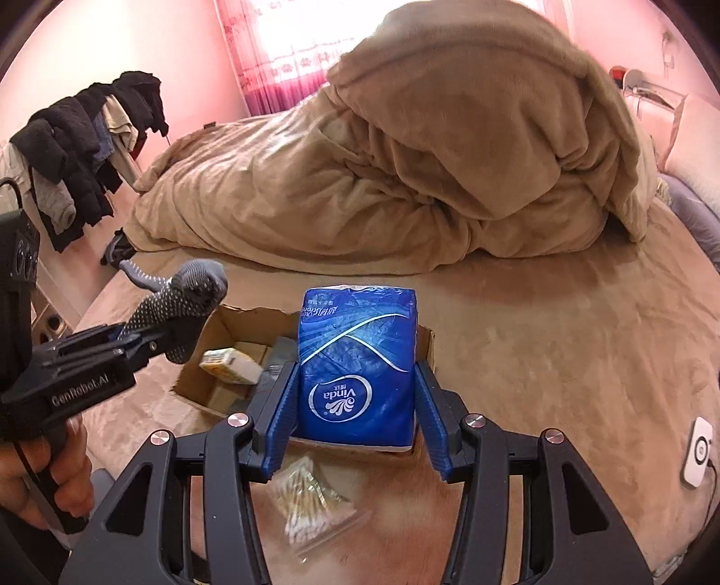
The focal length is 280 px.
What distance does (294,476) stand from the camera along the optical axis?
0.205m

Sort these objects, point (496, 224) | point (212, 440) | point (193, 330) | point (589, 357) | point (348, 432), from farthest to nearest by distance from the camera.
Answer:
point (496, 224) > point (589, 357) > point (193, 330) > point (348, 432) > point (212, 440)

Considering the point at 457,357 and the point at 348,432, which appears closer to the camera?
the point at 348,432

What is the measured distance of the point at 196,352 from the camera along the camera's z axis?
10.79 inches

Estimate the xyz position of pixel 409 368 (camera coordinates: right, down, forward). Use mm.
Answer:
(22, 30, 109)

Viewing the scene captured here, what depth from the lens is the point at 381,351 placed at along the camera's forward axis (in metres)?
0.111

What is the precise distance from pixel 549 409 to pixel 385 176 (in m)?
0.371

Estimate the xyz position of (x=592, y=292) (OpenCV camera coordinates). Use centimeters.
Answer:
(36.3, -0.5, 31.0)

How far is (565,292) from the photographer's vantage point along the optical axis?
1.056 ft

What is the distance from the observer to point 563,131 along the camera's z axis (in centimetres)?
18.4

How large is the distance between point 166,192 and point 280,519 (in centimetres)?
69.3

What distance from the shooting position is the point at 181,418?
279 millimetres

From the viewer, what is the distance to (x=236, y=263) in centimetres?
50.0

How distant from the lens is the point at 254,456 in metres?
0.063

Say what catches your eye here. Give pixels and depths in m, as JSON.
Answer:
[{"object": "small yellow-and-white carton", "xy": [232, 362], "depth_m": 0.251}, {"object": "blue Vinda tissue pack", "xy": [358, 364], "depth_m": 0.109}]

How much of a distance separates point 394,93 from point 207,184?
1.401ft

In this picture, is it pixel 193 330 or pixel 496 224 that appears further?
pixel 496 224

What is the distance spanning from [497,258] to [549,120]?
0.249 metres
